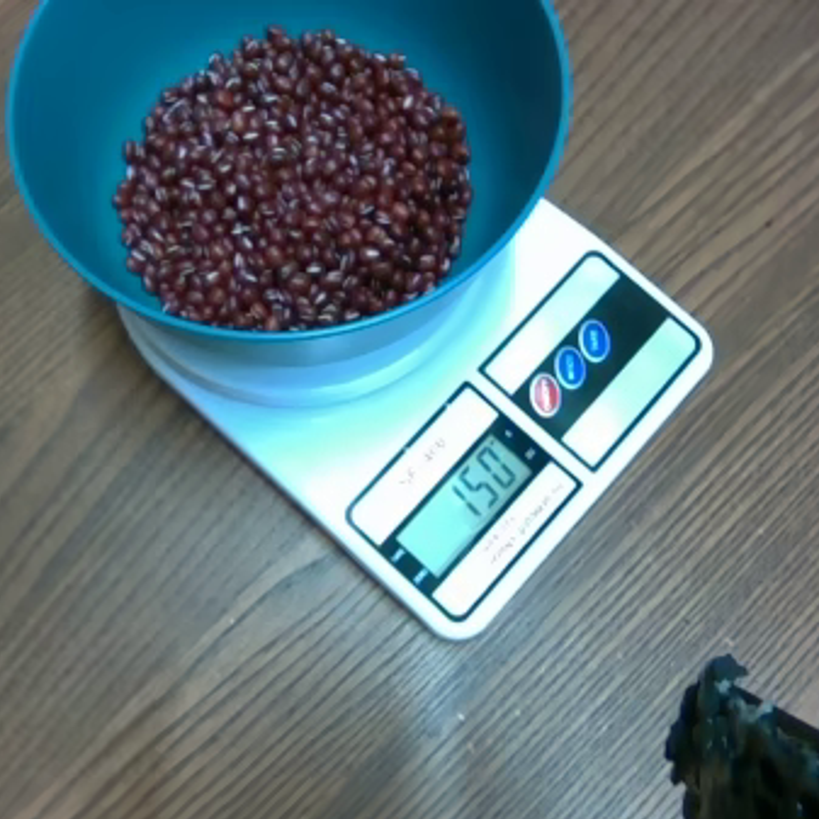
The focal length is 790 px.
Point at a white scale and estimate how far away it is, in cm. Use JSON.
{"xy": [448, 445], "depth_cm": 28.1}
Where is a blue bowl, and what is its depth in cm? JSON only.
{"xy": [108, 49], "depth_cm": 27.3}
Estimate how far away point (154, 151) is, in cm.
28.8
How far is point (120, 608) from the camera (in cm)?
29.1
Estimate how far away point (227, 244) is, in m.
0.271
